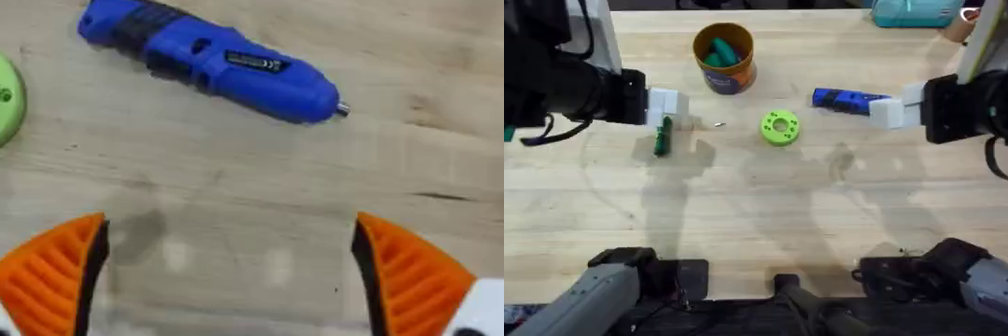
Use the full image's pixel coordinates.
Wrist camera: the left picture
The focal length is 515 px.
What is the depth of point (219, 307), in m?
0.404
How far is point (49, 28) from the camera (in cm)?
40.0
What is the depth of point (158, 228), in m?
0.401
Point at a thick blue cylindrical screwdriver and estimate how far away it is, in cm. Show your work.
Location: (212, 57)
Edges: (82, 11), (348, 107)
Apparent size = √((348 - 82)² + (107 - 11)²) = 283 px
Physical size ≈ 22.0 cm
Distance = focal length · physical size / apparent size = 515 · 22.0 / 283 = 40.0 cm
